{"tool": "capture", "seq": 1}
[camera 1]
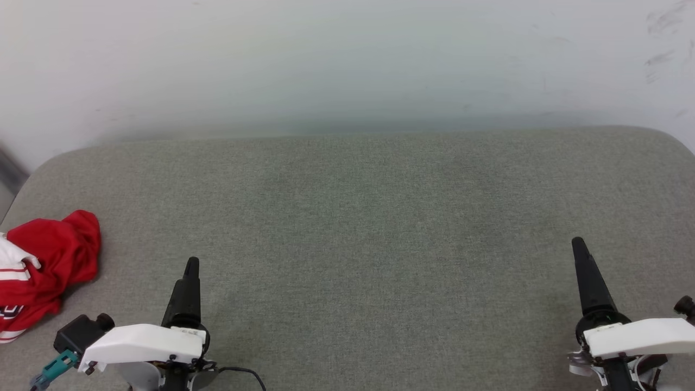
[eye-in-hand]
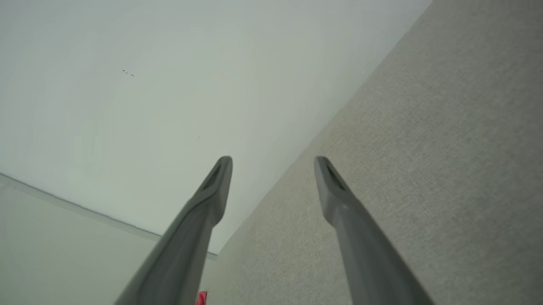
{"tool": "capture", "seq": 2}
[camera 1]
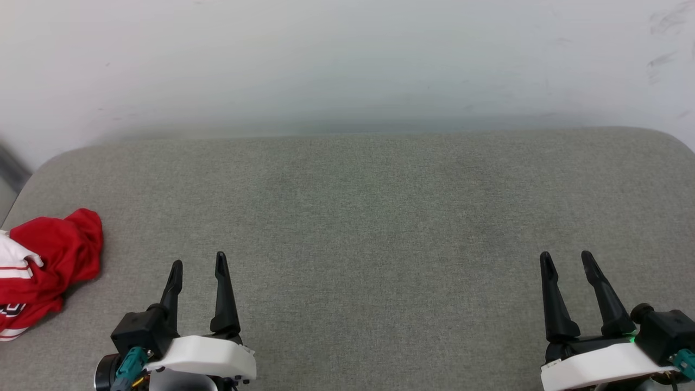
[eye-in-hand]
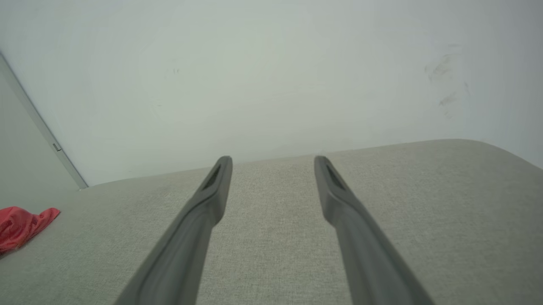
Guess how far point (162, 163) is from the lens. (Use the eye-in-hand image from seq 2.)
0.805 metres
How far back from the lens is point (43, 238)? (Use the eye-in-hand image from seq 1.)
0.769 metres
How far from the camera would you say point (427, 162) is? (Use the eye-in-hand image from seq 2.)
0.358 metres
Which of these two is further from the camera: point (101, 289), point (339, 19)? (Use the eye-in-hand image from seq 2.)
Point (339, 19)
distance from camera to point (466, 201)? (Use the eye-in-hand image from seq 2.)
0.264 metres
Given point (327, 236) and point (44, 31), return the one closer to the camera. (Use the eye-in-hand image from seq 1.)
Point (327, 236)
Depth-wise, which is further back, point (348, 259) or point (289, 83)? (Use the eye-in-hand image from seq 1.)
Point (289, 83)
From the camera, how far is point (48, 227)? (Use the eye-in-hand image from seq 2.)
0.430 metres
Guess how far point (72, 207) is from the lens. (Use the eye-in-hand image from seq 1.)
0.905 metres
